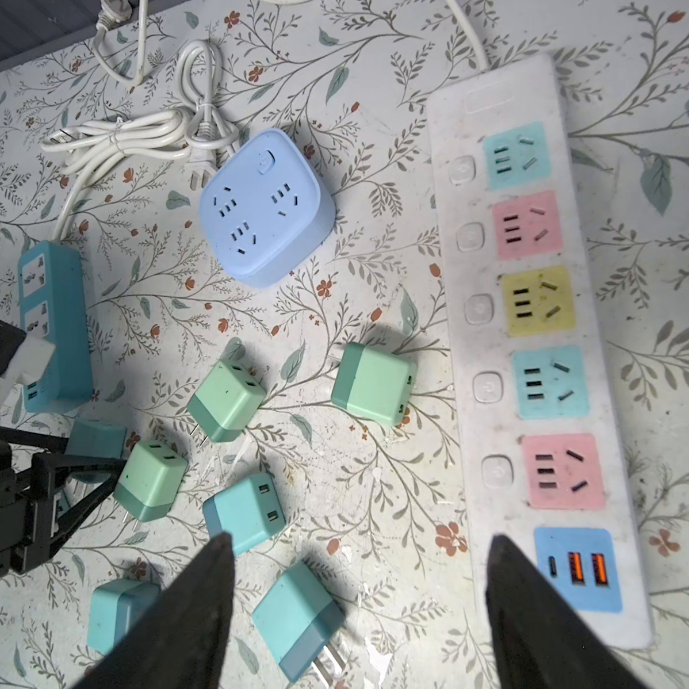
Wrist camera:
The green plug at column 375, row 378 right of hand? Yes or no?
yes
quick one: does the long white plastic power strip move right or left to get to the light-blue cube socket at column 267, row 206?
left
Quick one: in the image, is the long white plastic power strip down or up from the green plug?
down
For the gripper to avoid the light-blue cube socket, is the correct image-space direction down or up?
down
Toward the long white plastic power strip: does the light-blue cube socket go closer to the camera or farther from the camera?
closer
